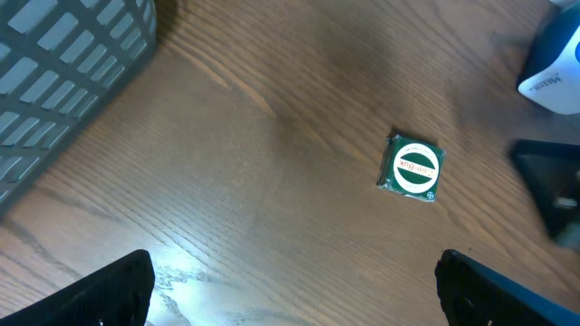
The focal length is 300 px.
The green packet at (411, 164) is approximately 0.065 m in width.
